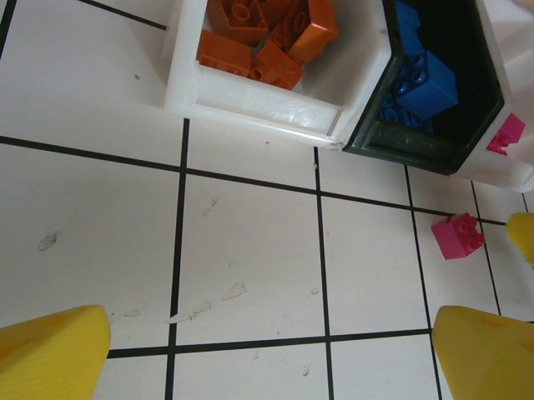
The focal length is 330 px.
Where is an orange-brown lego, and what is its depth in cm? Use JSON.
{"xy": [238, 20], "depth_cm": 21.8}
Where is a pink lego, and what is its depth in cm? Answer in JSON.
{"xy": [459, 239], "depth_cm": 27.6}
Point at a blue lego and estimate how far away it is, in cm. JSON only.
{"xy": [406, 16], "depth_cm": 30.5}
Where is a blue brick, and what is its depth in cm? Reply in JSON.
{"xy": [425, 85], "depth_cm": 25.0}
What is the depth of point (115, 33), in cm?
20.3
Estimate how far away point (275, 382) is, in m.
0.190
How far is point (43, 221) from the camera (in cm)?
15.9
